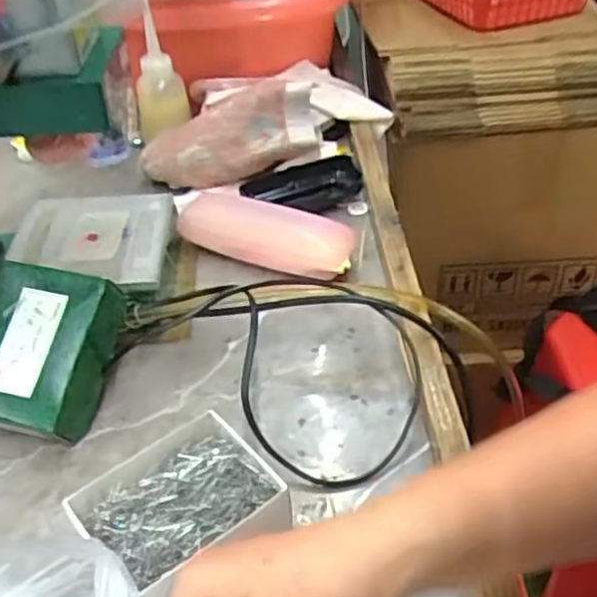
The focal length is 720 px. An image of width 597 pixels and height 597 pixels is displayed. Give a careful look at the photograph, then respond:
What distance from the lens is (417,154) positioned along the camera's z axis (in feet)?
2.424

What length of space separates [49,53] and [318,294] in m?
0.228

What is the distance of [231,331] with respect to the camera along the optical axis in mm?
536

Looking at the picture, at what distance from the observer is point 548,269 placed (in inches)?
34.19

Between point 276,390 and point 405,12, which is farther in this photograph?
point 405,12

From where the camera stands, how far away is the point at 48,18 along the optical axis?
0.439 metres

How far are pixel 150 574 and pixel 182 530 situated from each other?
26 millimetres

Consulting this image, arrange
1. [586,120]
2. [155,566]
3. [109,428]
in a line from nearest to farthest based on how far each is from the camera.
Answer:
[155,566], [109,428], [586,120]

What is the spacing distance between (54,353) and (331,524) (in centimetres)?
23.8

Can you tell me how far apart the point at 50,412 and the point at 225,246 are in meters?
0.216

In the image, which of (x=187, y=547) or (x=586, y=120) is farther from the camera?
(x=586, y=120)

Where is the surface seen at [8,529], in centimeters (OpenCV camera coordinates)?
(-17.2, 13.7, 42.3)

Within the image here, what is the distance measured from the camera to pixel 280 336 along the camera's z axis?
538 mm

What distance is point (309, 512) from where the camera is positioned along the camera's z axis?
16.79 inches

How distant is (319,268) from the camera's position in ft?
1.854

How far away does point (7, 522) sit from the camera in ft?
1.400

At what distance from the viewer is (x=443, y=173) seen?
76.0cm

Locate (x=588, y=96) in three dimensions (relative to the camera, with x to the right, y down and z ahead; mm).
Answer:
(292, -204, 725)

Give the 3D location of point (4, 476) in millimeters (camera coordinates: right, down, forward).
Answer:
(-186, 113, 453)

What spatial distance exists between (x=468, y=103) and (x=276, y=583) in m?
0.574

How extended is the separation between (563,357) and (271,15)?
1.524 ft

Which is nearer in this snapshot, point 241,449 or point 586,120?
point 241,449

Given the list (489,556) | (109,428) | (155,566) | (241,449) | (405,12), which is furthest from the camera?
(405,12)
